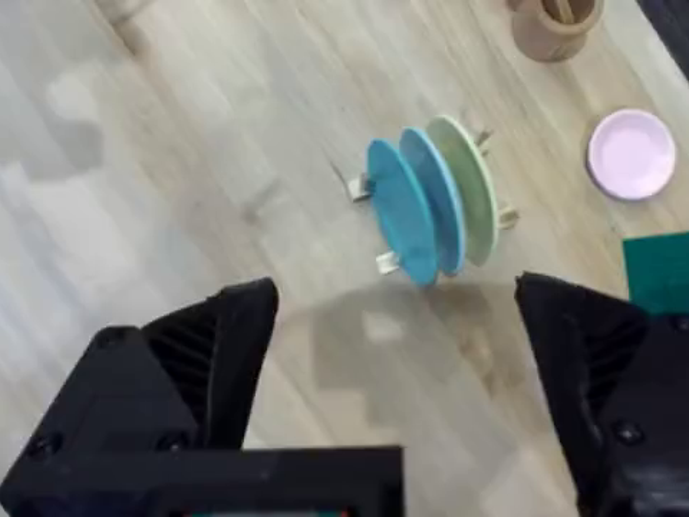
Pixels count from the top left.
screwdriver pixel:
no screwdriver visible
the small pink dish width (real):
8 centimeters
